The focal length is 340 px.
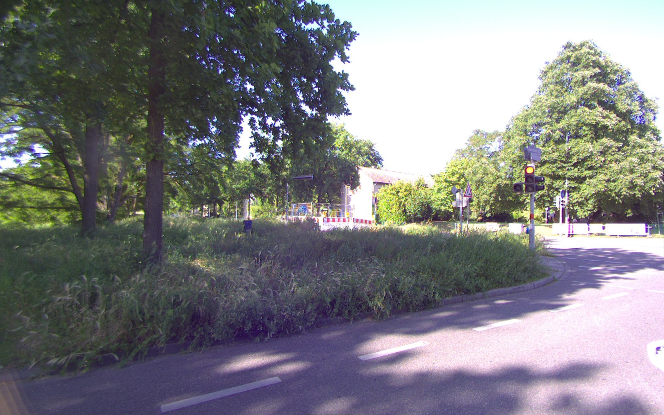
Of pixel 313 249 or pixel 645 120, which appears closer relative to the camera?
pixel 313 249

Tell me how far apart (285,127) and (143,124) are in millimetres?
2565

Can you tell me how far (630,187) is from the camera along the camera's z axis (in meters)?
24.5

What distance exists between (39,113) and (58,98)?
11.9m

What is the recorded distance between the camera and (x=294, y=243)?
835 cm

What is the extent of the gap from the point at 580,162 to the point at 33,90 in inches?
1333

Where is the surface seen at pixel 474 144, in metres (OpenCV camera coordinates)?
(22.18, -10.06, 53.93)

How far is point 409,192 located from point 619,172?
2532 cm

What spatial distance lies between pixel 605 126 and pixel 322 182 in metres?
25.7

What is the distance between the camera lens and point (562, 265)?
10.8m

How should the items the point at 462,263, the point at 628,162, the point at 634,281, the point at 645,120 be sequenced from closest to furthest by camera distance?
1. the point at 462,263
2. the point at 634,281
3. the point at 628,162
4. the point at 645,120

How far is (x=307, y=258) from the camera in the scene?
24.6 feet

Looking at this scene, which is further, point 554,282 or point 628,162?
point 628,162

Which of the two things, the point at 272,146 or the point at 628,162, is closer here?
the point at 272,146

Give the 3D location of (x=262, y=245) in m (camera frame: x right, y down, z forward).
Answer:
(-1.65, 0.76, 7.75)

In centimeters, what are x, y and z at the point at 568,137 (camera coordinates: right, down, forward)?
(1969, -585, 2871)

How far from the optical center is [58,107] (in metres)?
7.20

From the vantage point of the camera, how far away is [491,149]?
5604cm

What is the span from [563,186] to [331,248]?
28.0m

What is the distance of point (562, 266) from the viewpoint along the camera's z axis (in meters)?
10.7

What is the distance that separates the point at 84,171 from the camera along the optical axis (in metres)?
11.9

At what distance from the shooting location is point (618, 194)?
2616 cm

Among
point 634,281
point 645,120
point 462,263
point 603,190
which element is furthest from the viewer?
point 645,120
